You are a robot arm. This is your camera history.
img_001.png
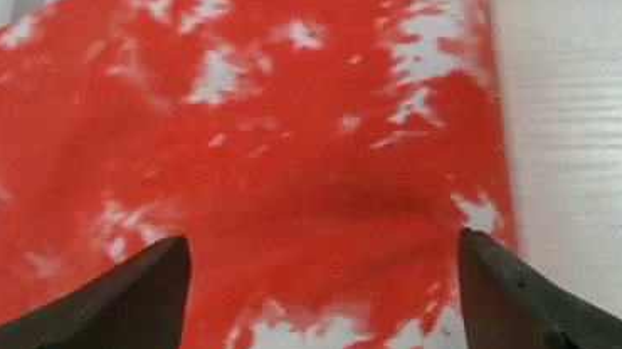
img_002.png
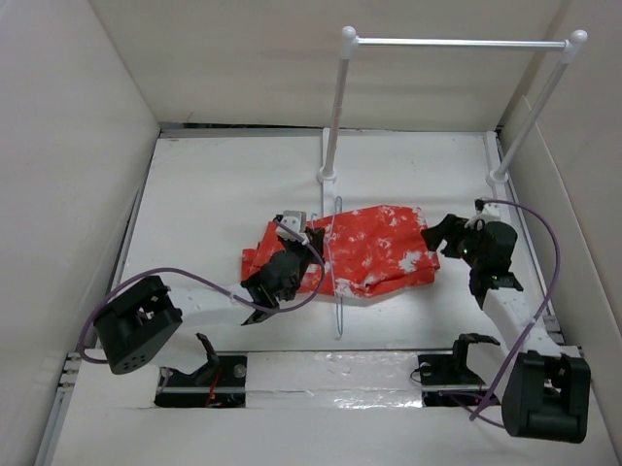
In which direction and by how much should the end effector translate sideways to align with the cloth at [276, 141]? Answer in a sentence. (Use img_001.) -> To line the gripper up with the cloth at [276, 141], it needs to move 1.9 centimeters left.
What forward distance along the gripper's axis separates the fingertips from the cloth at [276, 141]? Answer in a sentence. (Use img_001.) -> Along the tool axis, the cloth at [276, 141] sits beyond the tool tip by 7.8 centimeters.
